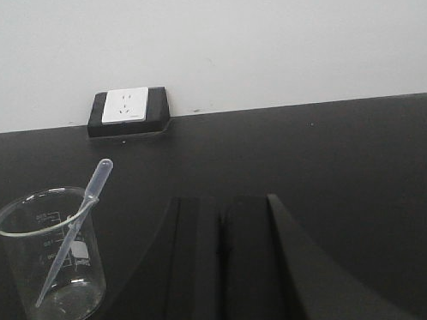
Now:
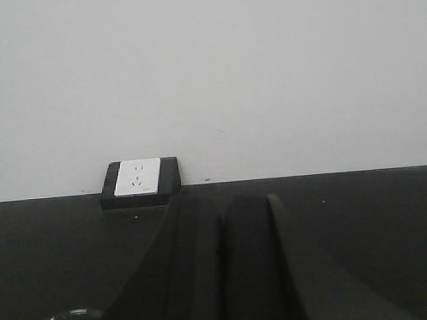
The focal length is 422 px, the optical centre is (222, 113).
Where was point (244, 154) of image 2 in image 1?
[234, 84]
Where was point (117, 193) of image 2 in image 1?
[104, 120]
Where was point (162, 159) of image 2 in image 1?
[150, 89]
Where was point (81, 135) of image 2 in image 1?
[66, 65]
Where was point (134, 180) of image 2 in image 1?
[121, 108]
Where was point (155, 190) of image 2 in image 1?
[143, 117]
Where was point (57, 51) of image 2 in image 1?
out of view
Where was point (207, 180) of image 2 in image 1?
[196, 111]
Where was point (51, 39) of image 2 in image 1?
out of view
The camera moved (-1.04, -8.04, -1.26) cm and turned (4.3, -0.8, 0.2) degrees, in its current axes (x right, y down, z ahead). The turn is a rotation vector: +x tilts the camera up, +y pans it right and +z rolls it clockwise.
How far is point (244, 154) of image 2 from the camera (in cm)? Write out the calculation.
Same point in image 1: (234, 84)
Lens distortion: small
With the camera's turn undone = (234, 84) rotated by (-4.3, 0.8, -0.2) degrees = (240, 116)
Shift in y = 116 - 154 = -38 px
Pixels from centre = 116 - 113 = 3 px
Depth = (focal length * move down - pixels from centre * move ahead) / shift = (422 * (-8.04) - 3 * (-1.26)) / (-38) = (-3392.88 - (-3.78)) / (-38) = -3389.1 / (-38) = 89.2 cm
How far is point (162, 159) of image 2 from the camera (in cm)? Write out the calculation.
Same point in image 1: (150, 89)
Lens distortion: small
With the camera's turn undone = (150, 89) rotated by (-4.3, 0.8, -0.2) degrees = (156, 121)
Shift in y = 121 - 159 = -38 px
Pixels from centre = 121 - 113 = 8 px
Depth = (focal length * move down - pixels from centre * move ahead) / shift = (422 * (-8.04) - 8 * (-1.26)) / (-38) = (-3392.88 - (-10.08)) / (-38) = -3382.8 / (-38) = 89.0 cm
